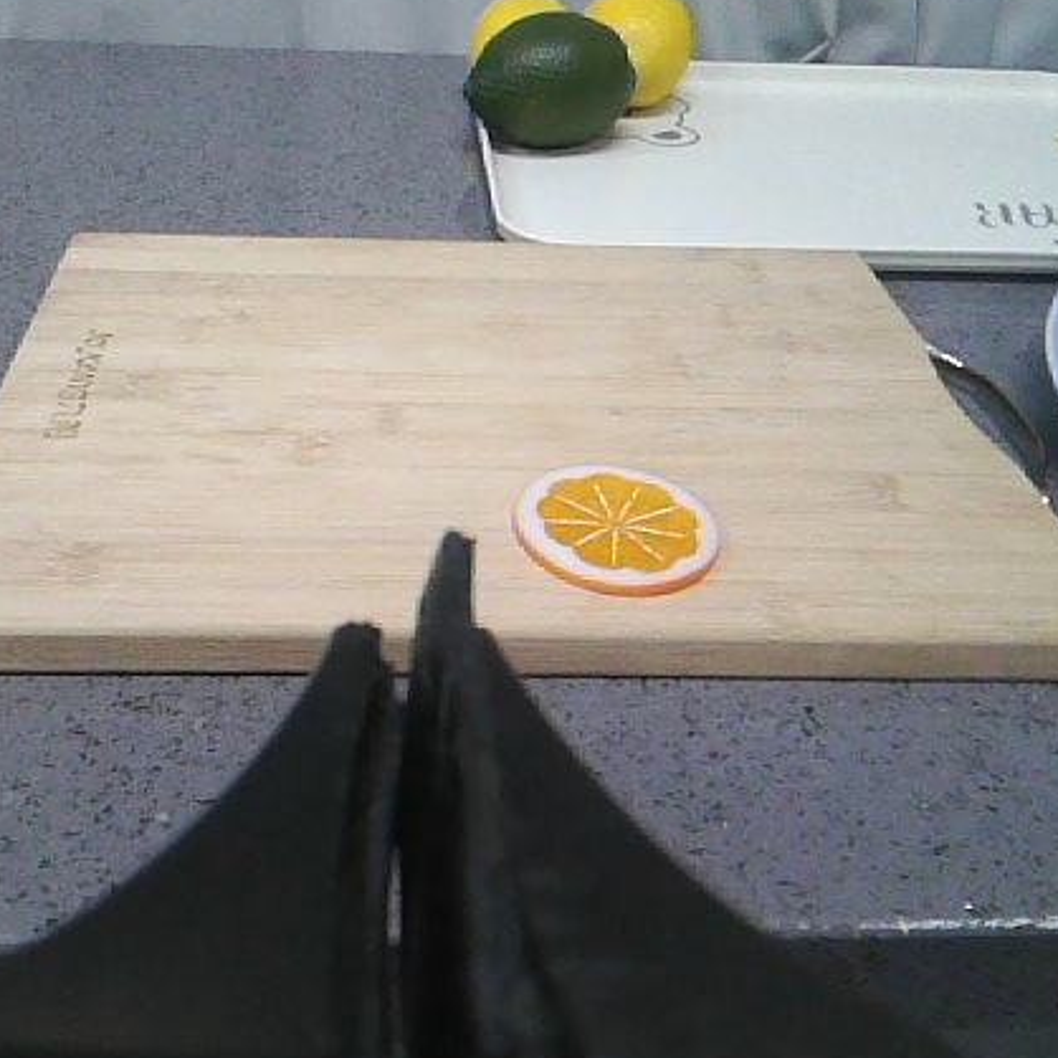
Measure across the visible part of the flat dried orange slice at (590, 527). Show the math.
Physical size ≈ 5.9 cm
Edges: (512, 516), (720, 546)
Size in the image = √((720 - 512)² + (546 - 516)²) = 210 px
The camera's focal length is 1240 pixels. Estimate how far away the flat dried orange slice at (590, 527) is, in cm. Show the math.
Depth = focal length · physical size / size in the image = 1240 · 5.9 / 210 = 34.8 cm
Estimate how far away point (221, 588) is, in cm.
33.1
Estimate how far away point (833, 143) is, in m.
0.679
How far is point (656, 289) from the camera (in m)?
0.487
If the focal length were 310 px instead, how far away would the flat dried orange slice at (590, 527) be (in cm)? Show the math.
Depth = focal length · physical size / size in the image = 310 · 5.9 / 210 = 8.7 cm
